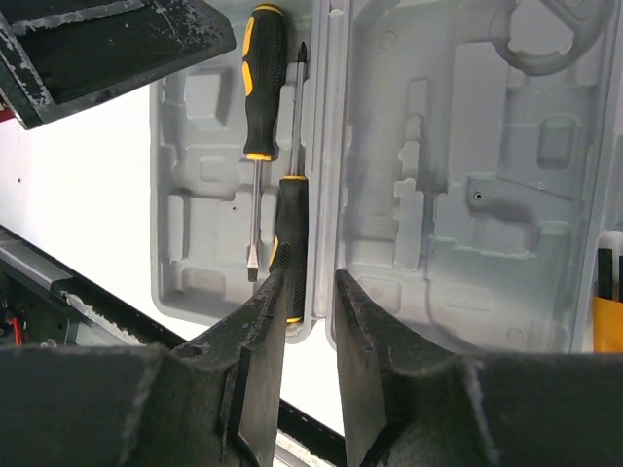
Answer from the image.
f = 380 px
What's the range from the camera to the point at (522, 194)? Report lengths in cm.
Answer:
18.1 cm
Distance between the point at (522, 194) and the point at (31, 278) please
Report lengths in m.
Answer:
0.394 m
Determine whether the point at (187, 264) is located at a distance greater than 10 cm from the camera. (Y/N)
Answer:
Y
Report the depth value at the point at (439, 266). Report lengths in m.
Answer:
0.198 m
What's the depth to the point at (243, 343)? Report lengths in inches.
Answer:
3.1 in
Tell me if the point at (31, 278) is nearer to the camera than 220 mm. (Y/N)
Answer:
N
